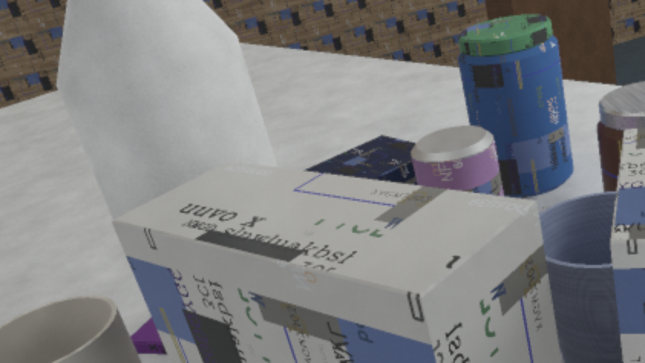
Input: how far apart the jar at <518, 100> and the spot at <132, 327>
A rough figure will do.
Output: 37 centimeters
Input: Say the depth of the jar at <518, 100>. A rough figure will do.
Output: 65 centimeters
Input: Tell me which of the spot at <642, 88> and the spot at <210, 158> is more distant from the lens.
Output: the spot at <642, 88>
